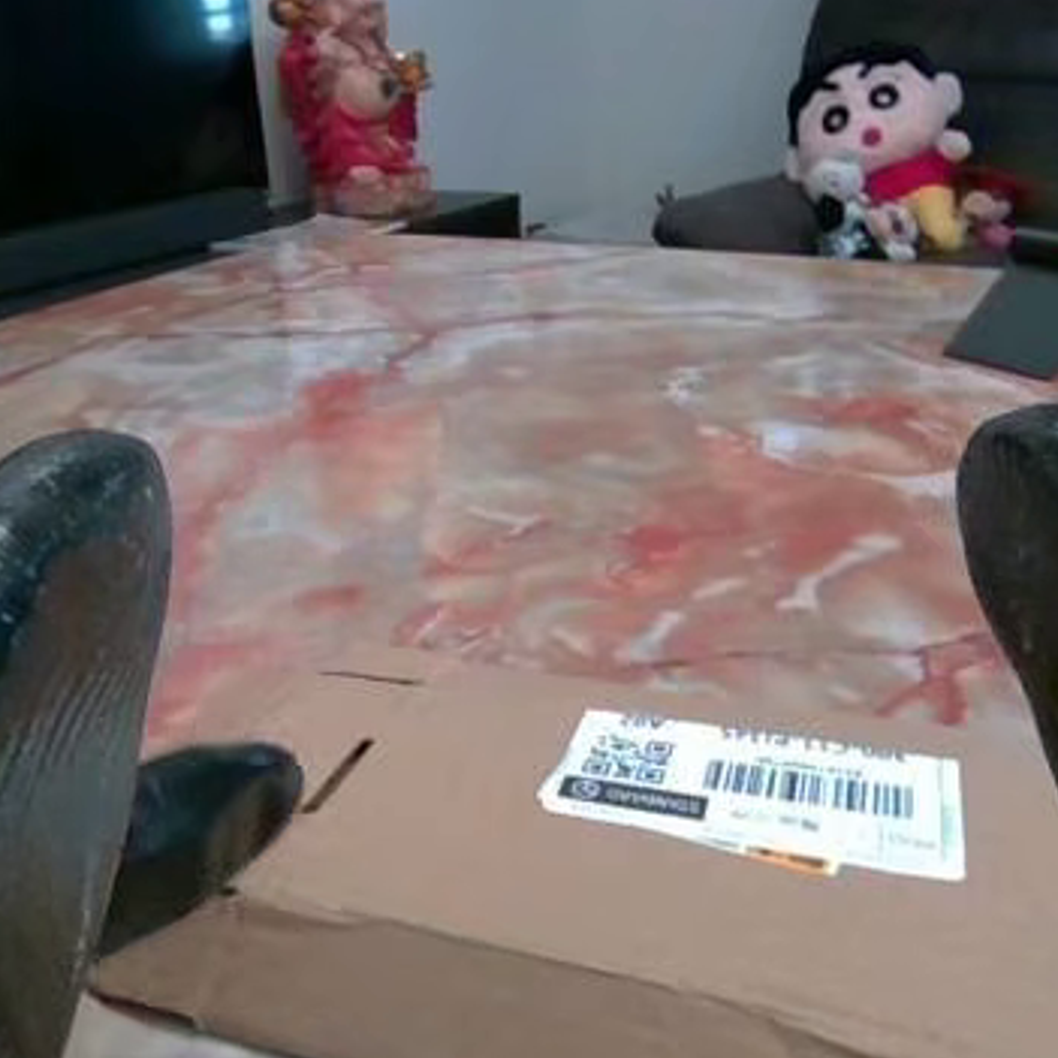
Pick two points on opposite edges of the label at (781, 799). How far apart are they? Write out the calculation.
Actual size ≈ 10.0 cm
Endpoints: (560, 765), (962, 827)
Size in the image = √((962 − 560)² + (827 − 765)²) = 407 px
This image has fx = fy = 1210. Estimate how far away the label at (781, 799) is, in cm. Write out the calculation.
Depth = focal length × actual size / size in the image = 1210 × 10.0 / 407 = 29.7 cm
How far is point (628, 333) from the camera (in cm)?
71.3
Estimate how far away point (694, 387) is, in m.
0.61
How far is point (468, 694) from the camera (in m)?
0.36
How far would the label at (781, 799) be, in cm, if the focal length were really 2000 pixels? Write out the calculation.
Depth = focal length × actual size / size in the image = 2000 × 10.0 / 407 = 49.1 cm
